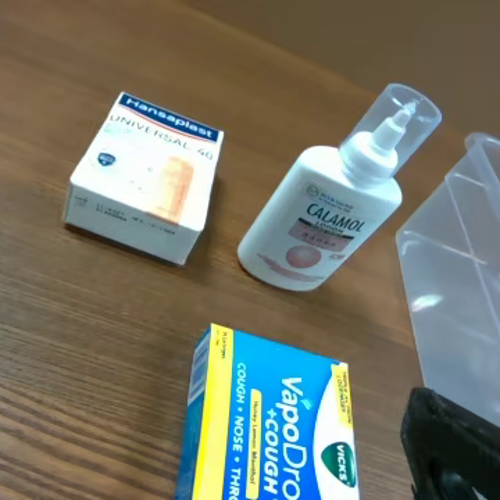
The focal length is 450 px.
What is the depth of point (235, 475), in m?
0.187
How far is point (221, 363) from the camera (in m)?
0.220
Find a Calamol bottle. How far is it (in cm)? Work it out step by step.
Position in the image: (327, 209)
Edges: (255, 276), (421, 110)
Size in pixels = √((421 − 255)² + (276 − 110)²) = 235 px
Physical size ≈ 13.7 cm
Distance = focal length × physical size / size in pixels = 450 × 13.7 / 235 = 26.2 cm
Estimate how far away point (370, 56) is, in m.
0.551
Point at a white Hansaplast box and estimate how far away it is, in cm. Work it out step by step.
Position in the image: (143, 177)
Edges: (84, 154), (208, 199)
Size in pixels = √((208 − 84)² + (199 − 154)²) = 132 px
Physical size ≈ 7.8 cm
Distance = focal length × physical size / size in pixels = 450 × 7.8 / 132 = 26.6 cm
